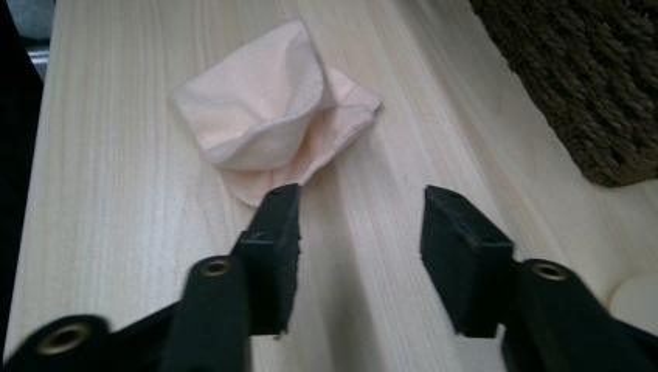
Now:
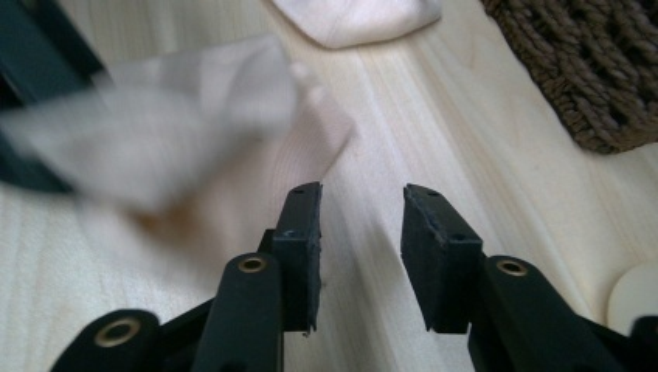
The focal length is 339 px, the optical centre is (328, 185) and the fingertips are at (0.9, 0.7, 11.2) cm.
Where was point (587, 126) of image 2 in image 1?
[593, 163]
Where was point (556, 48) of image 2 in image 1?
[567, 102]
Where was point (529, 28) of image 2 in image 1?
[546, 85]
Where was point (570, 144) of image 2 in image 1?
[580, 178]
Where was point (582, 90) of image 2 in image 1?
[589, 135]
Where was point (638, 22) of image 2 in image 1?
[628, 87]
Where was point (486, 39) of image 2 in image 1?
[511, 91]
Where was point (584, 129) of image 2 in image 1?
[591, 166]
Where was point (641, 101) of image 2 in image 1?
[634, 146]
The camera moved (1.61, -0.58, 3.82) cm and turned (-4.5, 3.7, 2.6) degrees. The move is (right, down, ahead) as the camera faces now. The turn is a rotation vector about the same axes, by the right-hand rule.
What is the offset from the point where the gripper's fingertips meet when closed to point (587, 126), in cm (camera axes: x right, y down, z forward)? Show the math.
Same point in image 1: (593, 163)
Lens distortion: small
Corrected for the turn = (593, 163) rotated by (4.5, -3.7, -2.6) degrees = (560, 127)
Shift in x = 560 - 587 = -27 px
Pixels from centre = 560 - 328 = 232 px
Depth = (focal length * move right - pixels from centre * move ahead) / shift = (339 * 1.61 - 232 * 3.82) / (-27) = (545.79 - 886.24) / (-27) = -340.45 / (-27) = 12.6 cm
Right of the camera = (x - centre x) * depth / focal length = (587 - 328) * 12.6 / 339 = 9.6 cm
Down from the camera = (y - centre y) * depth / focal length = (126 - 185) * 12.6 / 339 = -2.2 cm
Offset = (right, down, depth) - fingertips = (9.6, -2.2, 12.6) - (0.9, 0.7, 11.2) = (8.7, -2.9, 1.4) cm
Would the fingertips close on that exact spot? no
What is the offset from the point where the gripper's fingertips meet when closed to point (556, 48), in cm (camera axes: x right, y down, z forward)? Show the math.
Same point in image 1: (567, 102)
Lens distortion: small, but the parallax is too slight for a reliable depth
Depth by eye ~ 13.5 cm
Right of the camera = (x - centre x) * depth / focal length = (556 - 328) * 13.5 / 339 = 9.1 cm
Down from the camera = (y - centre y) * depth / focal length = (48 - 185) * 13.5 / 339 = -5.5 cm
Offset = (right, down, depth) - fingertips = (9.1, -5.5, 13.5) - (0.9, 0.7, 11.2) = (8.2, -6.2, 2.3) cm
Would the fingertips close on that exact spot? no
